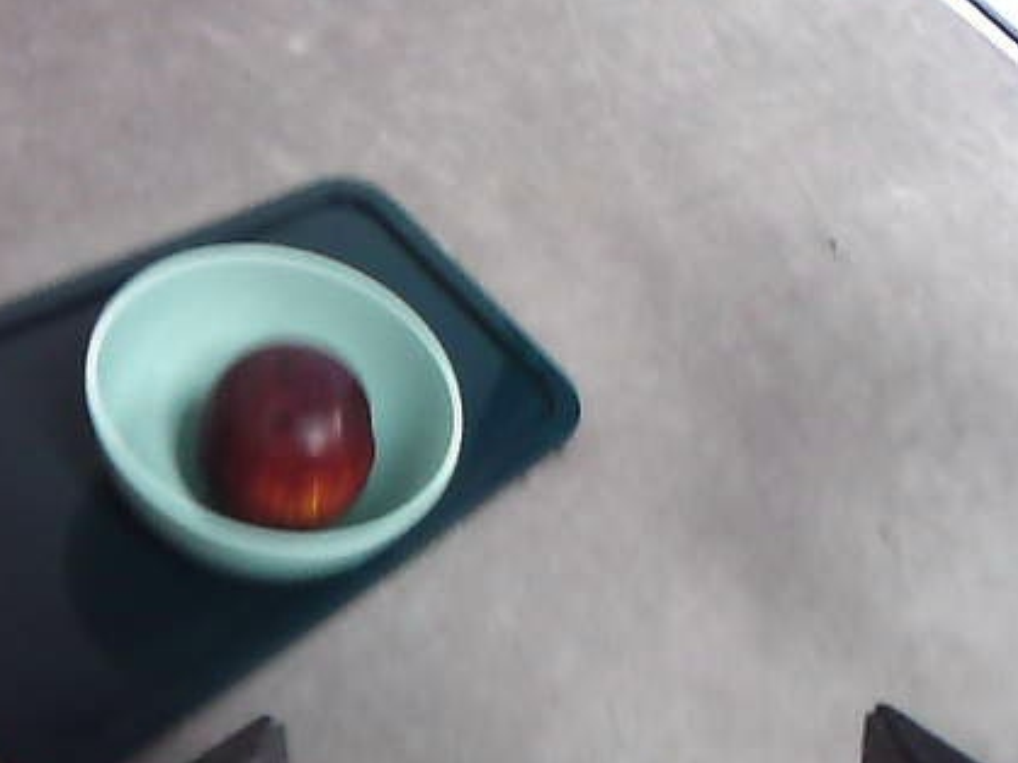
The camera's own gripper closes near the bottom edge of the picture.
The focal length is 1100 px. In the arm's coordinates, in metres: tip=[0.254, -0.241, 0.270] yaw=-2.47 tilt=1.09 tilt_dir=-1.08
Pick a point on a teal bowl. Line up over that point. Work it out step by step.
Teal bowl: at (168, 341)
Spot straight below the gripper: below the picture
Gap right in the picture ≈ -0.088 m
Gap up in the picture ≈ 0.233 m
Picture right, in the arm's axes = (cos(yaw), sin(yaw)) = (cos(-2.47), sin(-2.47)) = (-0.783, -0.622)
Picture up, in the arm's axes = (-sin(yaw), cos(yaw)) = (0.622, -0.783)
Move = gap right * picture right + gap up * picture up = -0.088 * (-0.783, -0.622) + 0.233 * (0.622, -0.783) = (0.214, -0.128) m
New position = tip + move = (0.254, -0.241) + (0.214, -0.128) = (0.468, -0.369) m
Distance to move = sqrt(0.214^2 + (-0.128)^2) = 0.249 m
Lined up before the move (within 0.02 m)? 0.249 >= 0.02, so no
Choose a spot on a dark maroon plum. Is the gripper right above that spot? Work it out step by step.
Dark maroon plum: at (290, 436)
Spot straight below the gripper: below the picture
Gap right in the picture ≈ -0.040 m
Gap up in the picture ≈ 0.185 m
Picture right, in the arm's axes = (cos(yaw), sin(yaw)) = (cos(-2.47), sin(-2.47)) = (-0.783, -0.622)
Picture up, in the arm's axes = (-sin(yaw), cos(yaw)) = (0.622, -0.783)
Move = gap right * picture right + gap up * picture up = -0.040 * (-0.783, -0.622) + 0.185 * (0.622, -0.783) = (0.146, -0.120) m
New position = tip + move = (0.254, -0.241) + (0.146, -0.120) = (0.400, -0.361) m
Distance to move = sqrt(0.146^2 + (-0.120)^2) = 0.189 m
Lined up (within 0.02 m)? 0.189 >= 0.02, so no
